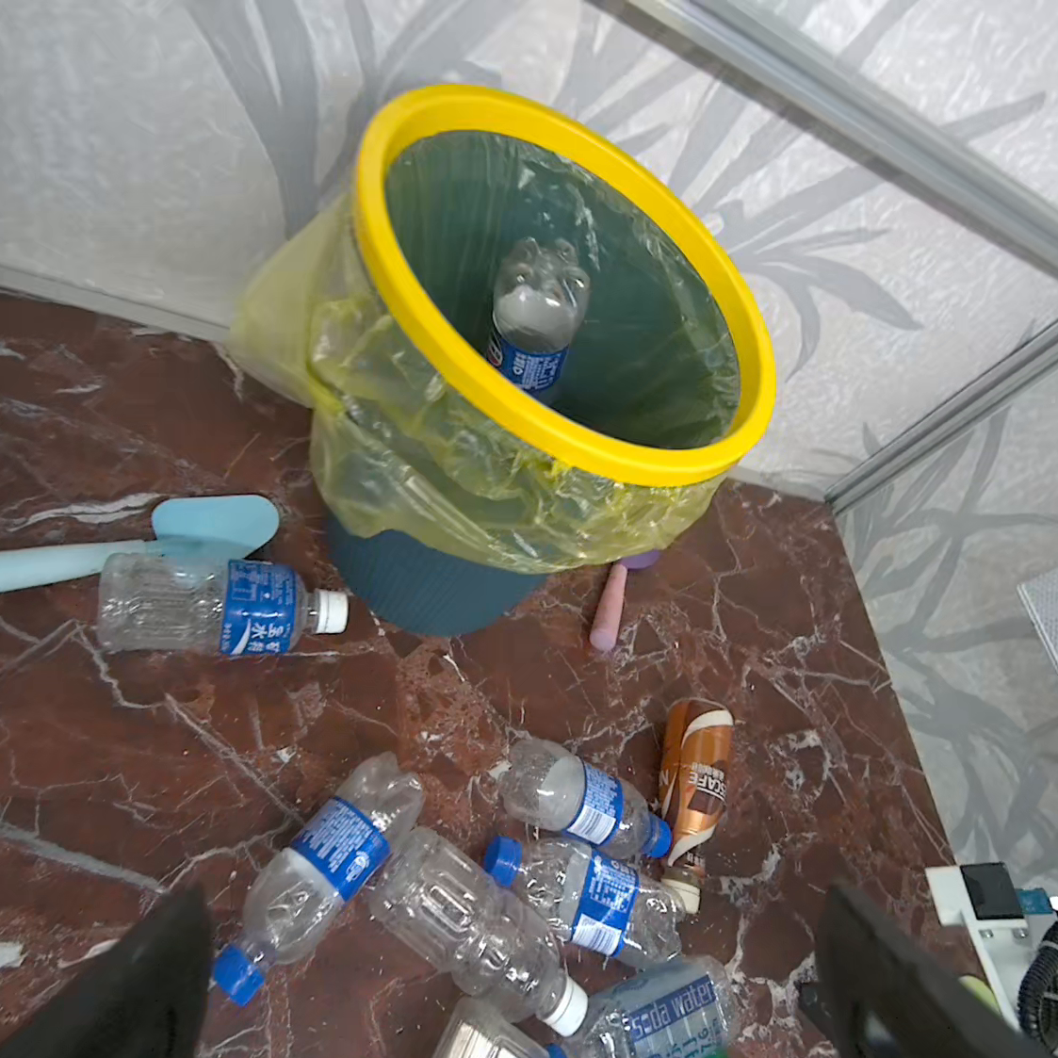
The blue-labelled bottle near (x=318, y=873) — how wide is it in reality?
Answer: 51 millimeters
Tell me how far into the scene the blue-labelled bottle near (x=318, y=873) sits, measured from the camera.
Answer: 394 millimeters
